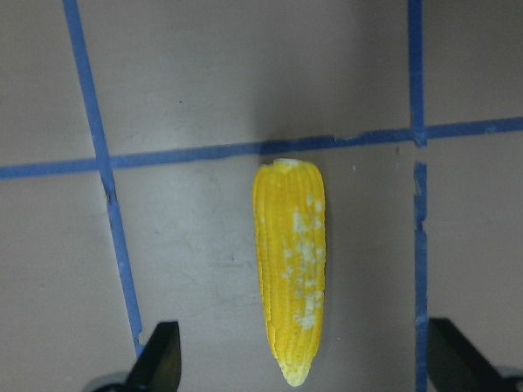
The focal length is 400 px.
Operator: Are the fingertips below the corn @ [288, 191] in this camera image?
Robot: Yes.
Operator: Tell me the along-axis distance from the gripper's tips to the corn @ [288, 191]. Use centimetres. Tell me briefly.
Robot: The corn @ [288, 191] lies ahead of the gripper tips, along the gripper axis, by 11 centimetres.
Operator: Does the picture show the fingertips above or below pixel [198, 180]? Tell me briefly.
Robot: In the picture, the fingertips are below pixel [198, 180].
